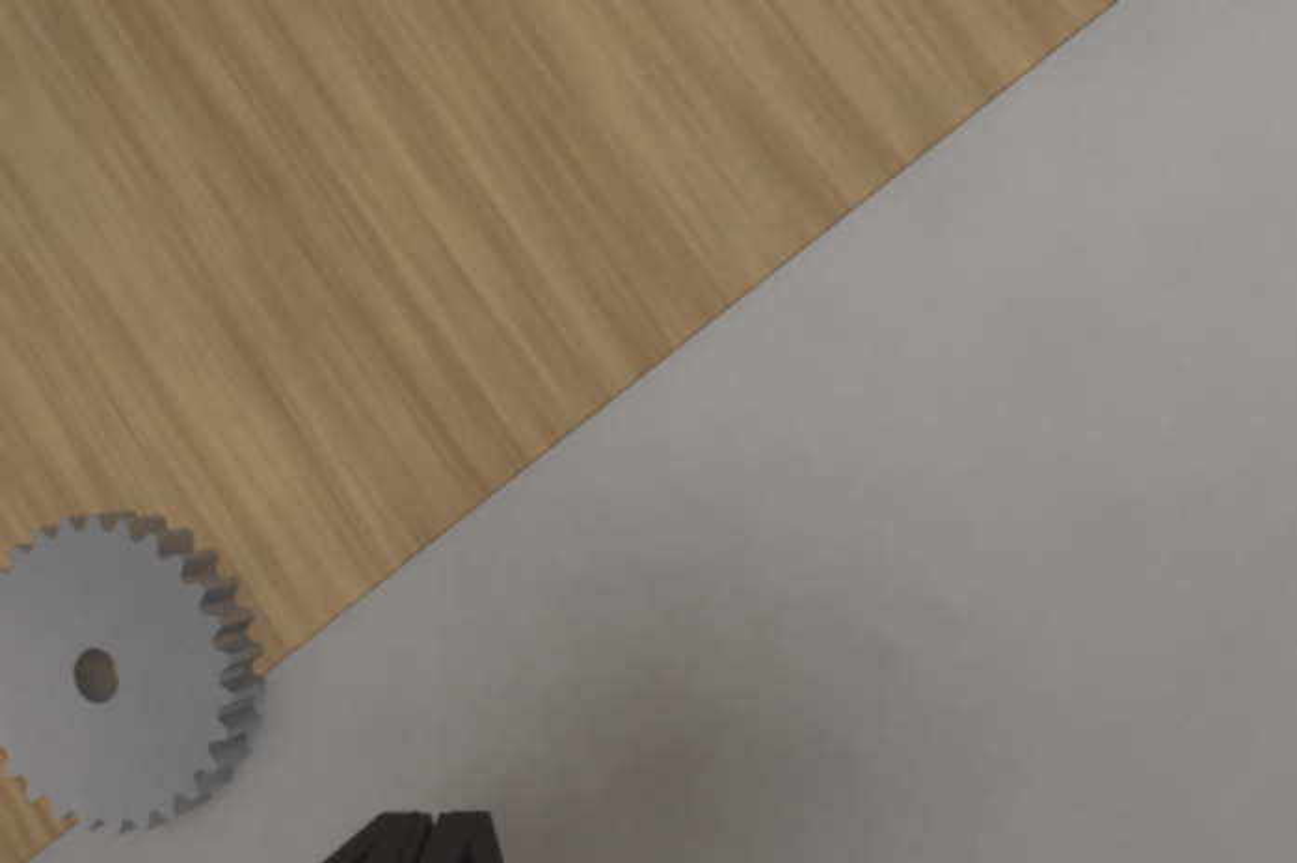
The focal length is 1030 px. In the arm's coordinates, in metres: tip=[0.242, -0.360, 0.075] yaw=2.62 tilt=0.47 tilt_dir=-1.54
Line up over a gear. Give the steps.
Gear: pixel (159, 653)
Spot straight below the gripper: (603, 733)
Offset right in the picture ≈ -0.075 m
Offset up in the picture ≈ 0.011 m
Picture right, in the arm's axes = (cos(yaw), sin(yaw)) = (cos(2.62), sin(2.62)) = (-0.867, 0.498)
Picture up, in the arm's axes = (-sin(yaw), cos(yaw)) = (-0.498, -0.867)
Move = offset right × picture right + offset up × picture up = -0.075 × (-0.867, 0.498) + 0.011 × (-0.498, -0.867) = (0.060, -0.047) m
Goal = tip + move = (0.242, -0.360) + (0.060, -0.047) = (0.302, -0.407) m
Length of the move = √(0.060² + (-0.047)²) = 0.076 m
Lined up before moving (within 0.02 m)? 0.076 ≥ 0.02, so no
